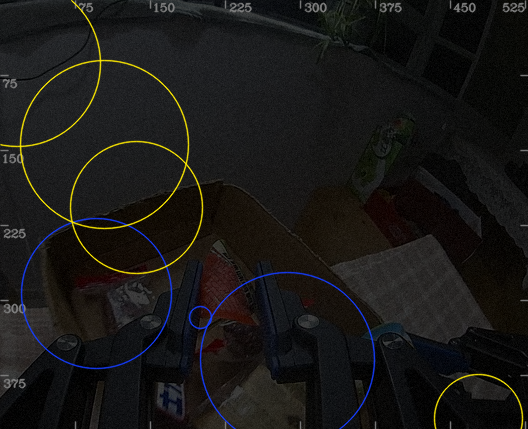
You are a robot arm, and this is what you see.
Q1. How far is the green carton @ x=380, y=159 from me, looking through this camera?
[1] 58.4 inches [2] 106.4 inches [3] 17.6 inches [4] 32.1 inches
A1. [4]

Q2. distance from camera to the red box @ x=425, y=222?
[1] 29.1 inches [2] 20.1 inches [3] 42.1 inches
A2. [1]

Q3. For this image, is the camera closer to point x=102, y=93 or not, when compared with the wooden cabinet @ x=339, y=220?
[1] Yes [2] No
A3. [1]

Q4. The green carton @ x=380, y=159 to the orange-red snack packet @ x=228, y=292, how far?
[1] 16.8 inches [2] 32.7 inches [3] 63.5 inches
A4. [2]

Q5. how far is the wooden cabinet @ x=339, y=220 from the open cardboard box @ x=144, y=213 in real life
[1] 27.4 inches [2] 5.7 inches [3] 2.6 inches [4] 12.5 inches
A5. [1]

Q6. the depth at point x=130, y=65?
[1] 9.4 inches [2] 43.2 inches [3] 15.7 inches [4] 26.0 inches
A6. [3]

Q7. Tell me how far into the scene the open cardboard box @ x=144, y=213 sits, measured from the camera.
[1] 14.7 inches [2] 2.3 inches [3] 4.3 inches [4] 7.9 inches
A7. [4]

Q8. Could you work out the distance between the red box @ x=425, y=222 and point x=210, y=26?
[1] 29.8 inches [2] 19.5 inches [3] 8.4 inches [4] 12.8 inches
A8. [1]

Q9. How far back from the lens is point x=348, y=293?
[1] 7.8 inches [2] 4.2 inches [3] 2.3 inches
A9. [1]

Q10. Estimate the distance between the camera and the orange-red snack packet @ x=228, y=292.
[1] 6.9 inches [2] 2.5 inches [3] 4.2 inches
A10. [3]

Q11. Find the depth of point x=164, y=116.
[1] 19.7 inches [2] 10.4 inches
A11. [1]

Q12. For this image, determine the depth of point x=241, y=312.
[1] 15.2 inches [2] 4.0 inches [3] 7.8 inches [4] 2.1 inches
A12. [2]

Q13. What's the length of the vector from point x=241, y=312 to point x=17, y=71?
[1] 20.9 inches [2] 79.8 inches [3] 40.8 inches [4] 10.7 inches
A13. [1]

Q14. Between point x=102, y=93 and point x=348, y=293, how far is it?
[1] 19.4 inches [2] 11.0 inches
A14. [1]

